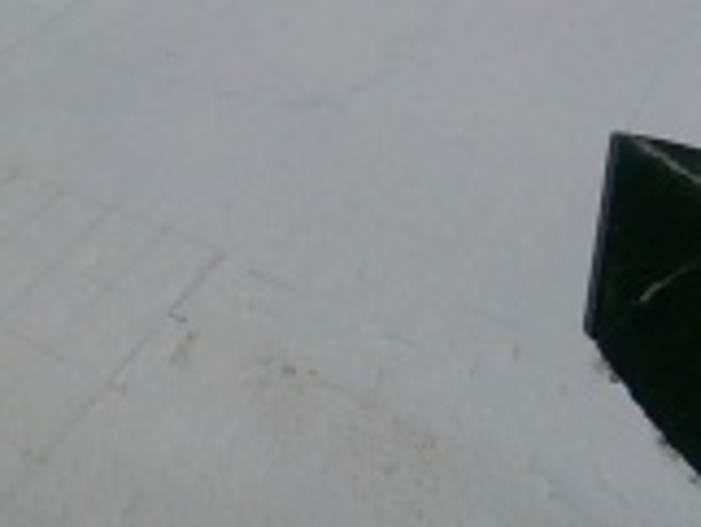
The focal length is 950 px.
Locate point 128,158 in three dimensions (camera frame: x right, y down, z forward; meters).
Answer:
(-0.067, -0.031, 0.278)

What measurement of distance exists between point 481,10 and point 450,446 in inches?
6.63

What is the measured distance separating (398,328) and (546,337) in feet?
0.106

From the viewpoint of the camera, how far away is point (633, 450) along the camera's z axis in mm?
203

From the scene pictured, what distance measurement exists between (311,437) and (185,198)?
0.287 feet

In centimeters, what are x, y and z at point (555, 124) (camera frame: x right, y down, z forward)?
(5.6, -4.0, 27.6)

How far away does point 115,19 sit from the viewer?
1.108ft

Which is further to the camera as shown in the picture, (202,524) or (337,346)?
(337,346)

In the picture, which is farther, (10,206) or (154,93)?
(154,93)

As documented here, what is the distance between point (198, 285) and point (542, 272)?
83mm

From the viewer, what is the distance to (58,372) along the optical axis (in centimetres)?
22.2

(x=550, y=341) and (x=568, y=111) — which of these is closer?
(x=550, y=341)

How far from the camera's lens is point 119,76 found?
1.018ft

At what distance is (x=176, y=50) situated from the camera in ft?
1.042

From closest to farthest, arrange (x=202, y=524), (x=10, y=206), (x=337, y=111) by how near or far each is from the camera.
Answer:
(x=202, y=524), (x=10, y=206), (x=337, y=111)

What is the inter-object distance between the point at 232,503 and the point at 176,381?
0.113ft

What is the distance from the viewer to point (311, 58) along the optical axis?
308mm

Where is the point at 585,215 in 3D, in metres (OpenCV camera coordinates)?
(0.057, -0.013, 0.250)

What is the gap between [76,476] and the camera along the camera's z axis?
0.202 meters

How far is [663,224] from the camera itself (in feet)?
0.321

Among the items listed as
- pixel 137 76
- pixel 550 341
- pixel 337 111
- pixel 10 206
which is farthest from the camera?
pixel 137 76

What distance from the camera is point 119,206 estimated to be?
0.262m

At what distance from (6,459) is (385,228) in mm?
109
